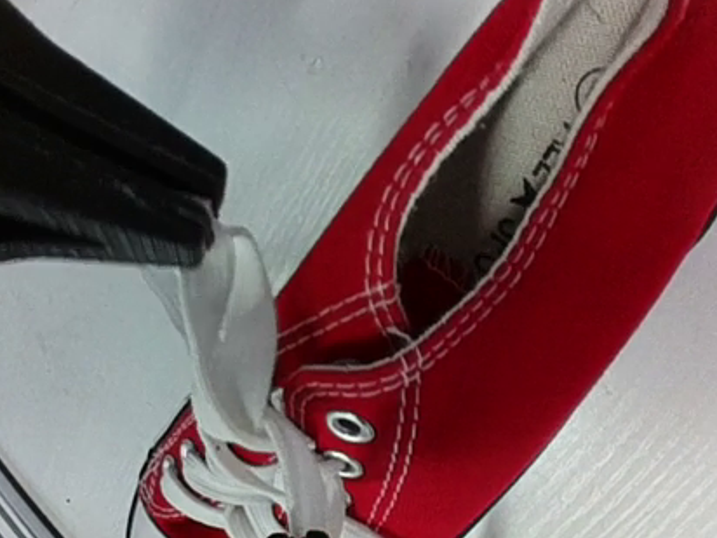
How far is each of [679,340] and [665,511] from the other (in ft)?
0.17

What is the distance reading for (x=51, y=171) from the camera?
71 mm

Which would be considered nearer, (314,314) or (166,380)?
(314,314)

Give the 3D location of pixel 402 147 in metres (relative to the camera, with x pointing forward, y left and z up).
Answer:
(0.098, -0.007, 0.020)

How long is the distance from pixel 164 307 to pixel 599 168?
0.16 m

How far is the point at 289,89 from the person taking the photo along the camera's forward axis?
17.2 cm

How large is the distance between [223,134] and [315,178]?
0.04m

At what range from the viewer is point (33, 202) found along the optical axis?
0.07 meters

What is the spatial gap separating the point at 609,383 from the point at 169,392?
15.6 centimetres

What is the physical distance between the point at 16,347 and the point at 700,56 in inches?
11.75

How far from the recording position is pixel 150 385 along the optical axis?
22.2 cm

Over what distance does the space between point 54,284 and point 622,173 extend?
0.754ft

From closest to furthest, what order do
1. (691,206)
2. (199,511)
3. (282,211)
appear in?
(691,206)
(199,511)
(282,211)

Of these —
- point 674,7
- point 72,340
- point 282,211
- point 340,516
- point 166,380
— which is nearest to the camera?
point 674,7

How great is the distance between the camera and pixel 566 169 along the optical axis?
0.309 feet

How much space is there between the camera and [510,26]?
87 mm

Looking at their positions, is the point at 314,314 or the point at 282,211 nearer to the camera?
the point at 314,314

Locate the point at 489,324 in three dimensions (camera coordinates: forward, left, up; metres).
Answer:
(0.105, -0.023, -0.010)

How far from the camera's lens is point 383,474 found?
0.12 m

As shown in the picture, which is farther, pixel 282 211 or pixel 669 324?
pixel 282 211

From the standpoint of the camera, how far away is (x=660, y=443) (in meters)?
0.14

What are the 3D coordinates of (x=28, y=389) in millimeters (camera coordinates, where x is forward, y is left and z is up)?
(266, 164, -62)

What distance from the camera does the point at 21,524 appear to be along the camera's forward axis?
284 millimetres
